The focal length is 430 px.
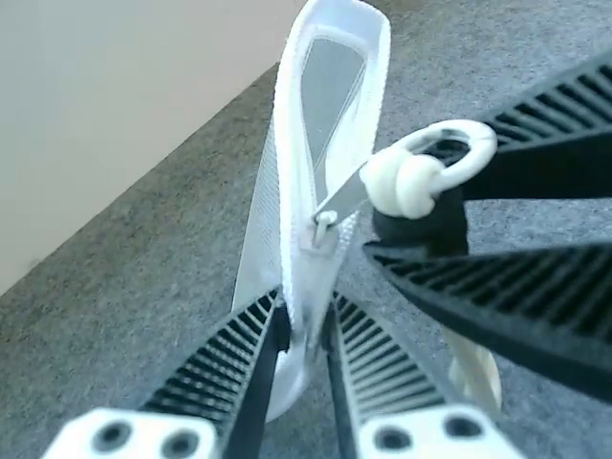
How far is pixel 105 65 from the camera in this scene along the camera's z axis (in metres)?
0.41

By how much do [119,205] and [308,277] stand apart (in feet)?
1.32

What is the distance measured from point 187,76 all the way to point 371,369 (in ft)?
1.46

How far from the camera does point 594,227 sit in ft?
0.91

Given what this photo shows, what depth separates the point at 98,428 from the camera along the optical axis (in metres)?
0.08

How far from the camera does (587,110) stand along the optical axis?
0.311ft

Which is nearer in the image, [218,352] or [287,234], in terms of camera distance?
[218,352]

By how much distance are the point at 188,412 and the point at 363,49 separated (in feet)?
0.44

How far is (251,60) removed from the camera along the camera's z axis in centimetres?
51.3

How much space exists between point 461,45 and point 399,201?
41.3 centimetres

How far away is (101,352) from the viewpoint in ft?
1.14

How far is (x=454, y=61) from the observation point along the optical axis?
17.16 inches

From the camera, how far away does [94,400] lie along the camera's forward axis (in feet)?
1.05

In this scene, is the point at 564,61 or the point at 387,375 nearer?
the point at 387,375

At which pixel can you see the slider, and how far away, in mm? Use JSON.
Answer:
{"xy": [319, 230], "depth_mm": 128}

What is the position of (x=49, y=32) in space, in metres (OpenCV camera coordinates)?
(-0.217, -0.167, 0.368)

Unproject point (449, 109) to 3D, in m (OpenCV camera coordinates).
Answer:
(0.131, -0.108, 0.392)

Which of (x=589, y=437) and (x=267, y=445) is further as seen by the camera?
(x=267, y=445)
